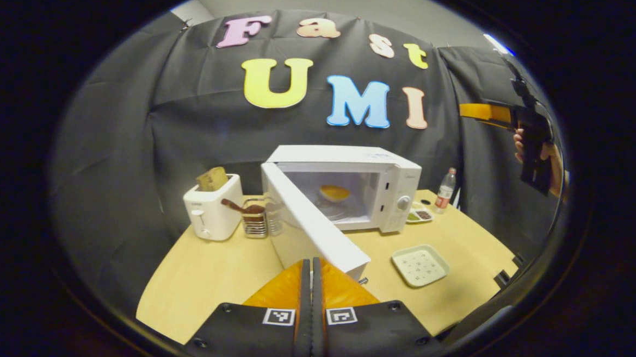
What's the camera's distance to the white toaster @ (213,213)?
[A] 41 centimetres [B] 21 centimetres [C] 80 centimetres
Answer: A
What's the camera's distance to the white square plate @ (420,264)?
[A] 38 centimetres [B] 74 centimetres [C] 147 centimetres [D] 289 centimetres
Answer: A
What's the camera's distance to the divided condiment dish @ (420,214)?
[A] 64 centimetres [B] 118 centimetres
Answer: A
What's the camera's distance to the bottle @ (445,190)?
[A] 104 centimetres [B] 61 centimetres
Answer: B
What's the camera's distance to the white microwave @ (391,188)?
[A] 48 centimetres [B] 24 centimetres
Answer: A
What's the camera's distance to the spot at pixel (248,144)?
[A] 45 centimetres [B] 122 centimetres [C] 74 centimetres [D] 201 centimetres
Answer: C
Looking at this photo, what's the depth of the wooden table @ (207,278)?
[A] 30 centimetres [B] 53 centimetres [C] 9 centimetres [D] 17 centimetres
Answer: A
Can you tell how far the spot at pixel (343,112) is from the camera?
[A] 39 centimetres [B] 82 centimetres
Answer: B
